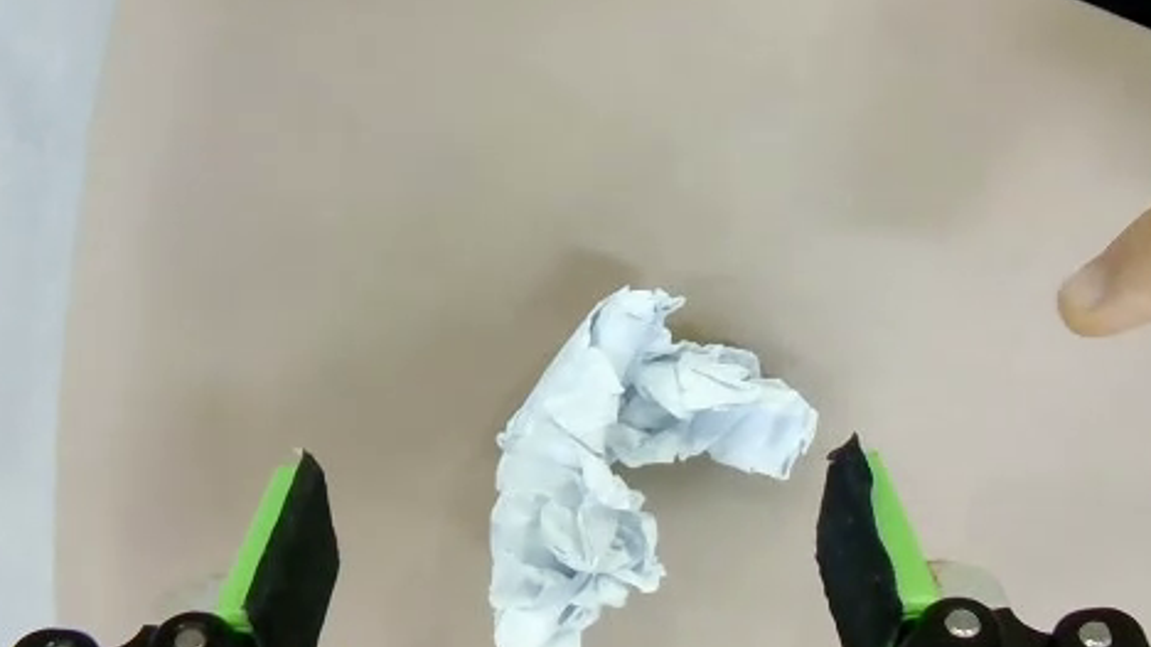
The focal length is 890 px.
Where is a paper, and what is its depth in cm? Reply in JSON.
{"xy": [630, 397], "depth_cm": 17.8}
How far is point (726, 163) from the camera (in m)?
0.19
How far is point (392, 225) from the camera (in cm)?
19.3
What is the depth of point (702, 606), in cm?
20.0
